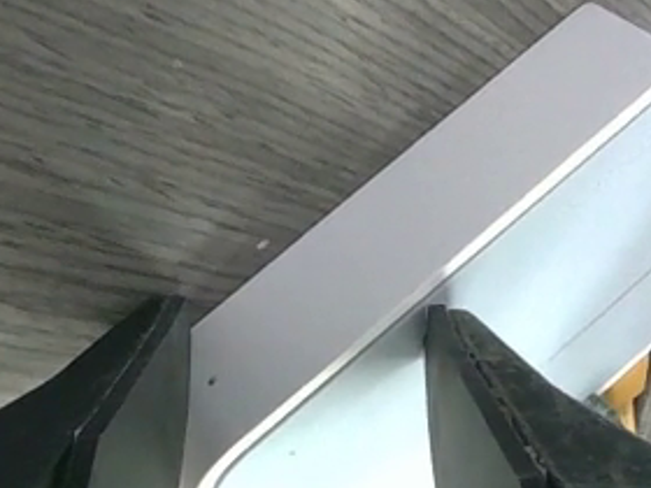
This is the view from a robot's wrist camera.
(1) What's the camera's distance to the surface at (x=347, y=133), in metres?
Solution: 0.151 metres
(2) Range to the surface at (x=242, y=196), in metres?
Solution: 0.146 metres
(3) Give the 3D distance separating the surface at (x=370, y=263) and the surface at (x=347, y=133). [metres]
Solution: 0.020 metres
